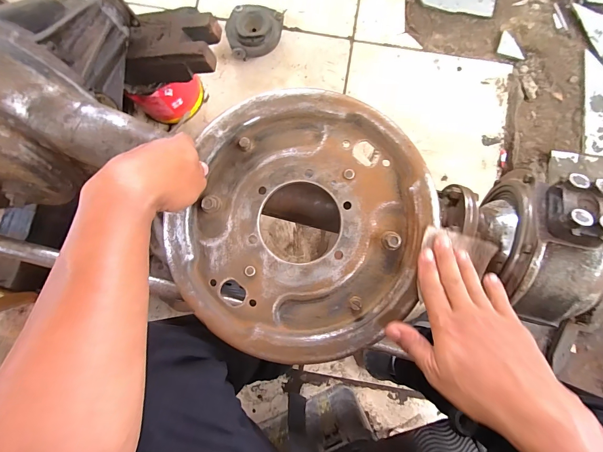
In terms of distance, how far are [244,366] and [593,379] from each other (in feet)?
2.442

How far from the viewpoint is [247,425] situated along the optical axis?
1.043ft

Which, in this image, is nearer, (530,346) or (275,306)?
(530,346)

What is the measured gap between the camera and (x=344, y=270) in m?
0.343

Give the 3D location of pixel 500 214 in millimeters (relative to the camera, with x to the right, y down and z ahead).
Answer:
(246, -14, 378)

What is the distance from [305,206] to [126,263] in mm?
217

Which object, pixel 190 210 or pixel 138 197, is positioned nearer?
pixel 138 197

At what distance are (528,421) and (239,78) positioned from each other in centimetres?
79.9

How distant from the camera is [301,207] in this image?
1.262 feet

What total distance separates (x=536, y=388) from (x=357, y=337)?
6.06 inches

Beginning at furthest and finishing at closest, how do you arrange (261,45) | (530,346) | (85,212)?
1. (261,45)
2. (530,346)
3. (85,212)

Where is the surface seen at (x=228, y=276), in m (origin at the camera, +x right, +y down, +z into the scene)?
(-0.083, 0.058, 0.347)

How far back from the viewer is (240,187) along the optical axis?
353 millimetres

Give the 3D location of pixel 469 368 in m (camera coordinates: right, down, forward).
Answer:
(0.134, 0.114, 0.243)

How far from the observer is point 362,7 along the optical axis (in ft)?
2.517

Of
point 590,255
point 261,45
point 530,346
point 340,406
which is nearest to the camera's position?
point 530,346

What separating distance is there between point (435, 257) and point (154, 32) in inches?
23.55

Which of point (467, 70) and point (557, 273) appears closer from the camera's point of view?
point (557, 273)

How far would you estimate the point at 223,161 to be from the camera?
35.6 centimetres

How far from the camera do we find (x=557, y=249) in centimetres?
31.9

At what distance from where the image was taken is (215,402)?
287 millimetres

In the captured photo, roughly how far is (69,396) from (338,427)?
1.404 ft

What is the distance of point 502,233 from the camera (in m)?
0.366
